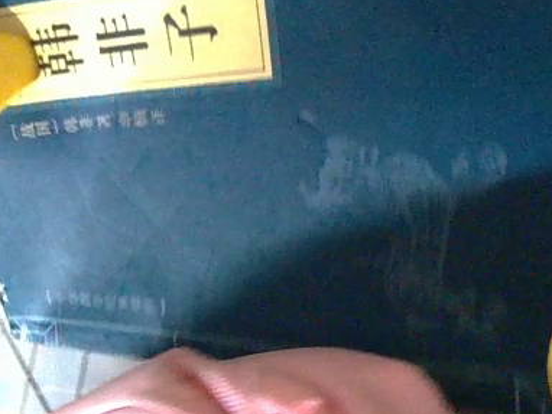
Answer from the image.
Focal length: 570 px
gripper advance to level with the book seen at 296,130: 71 millimeters
